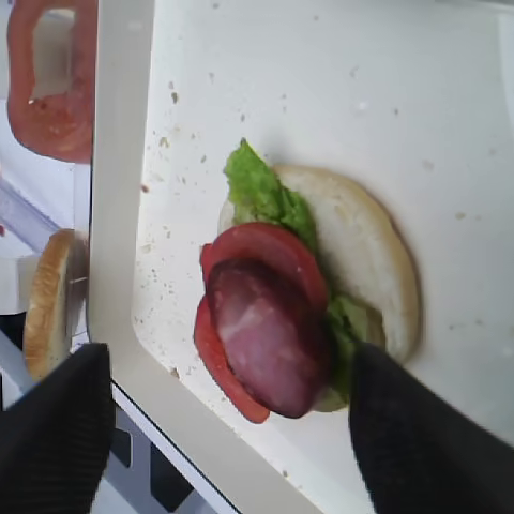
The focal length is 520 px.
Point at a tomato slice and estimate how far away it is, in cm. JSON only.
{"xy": [211, 350], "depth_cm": 22.0}
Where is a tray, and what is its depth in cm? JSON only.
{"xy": [382, 93], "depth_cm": 16.8}
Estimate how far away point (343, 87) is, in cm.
17.7
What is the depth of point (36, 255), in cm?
32.1
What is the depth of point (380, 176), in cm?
17.5
